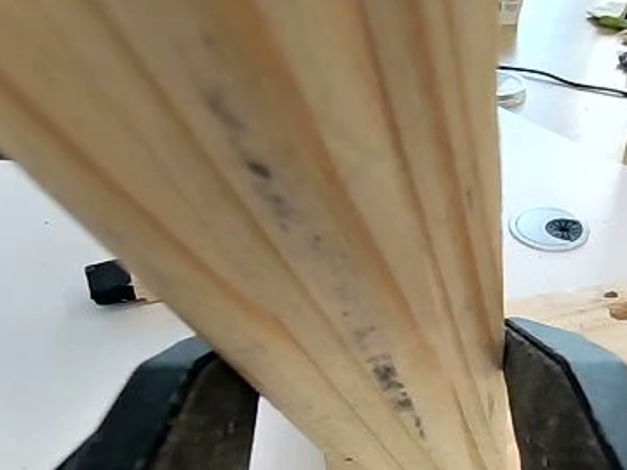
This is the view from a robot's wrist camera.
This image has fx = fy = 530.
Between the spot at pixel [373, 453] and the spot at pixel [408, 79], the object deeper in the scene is the spot at pixel [373, 453].
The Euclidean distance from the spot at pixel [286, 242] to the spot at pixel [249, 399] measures 3.6 cm.
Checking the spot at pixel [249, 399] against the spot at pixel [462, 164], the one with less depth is the spot at pixel [462, 164].
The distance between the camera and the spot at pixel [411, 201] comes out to 6.3 cm.
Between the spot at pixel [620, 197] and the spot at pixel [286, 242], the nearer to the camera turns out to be the spot at pixel [286, 242].
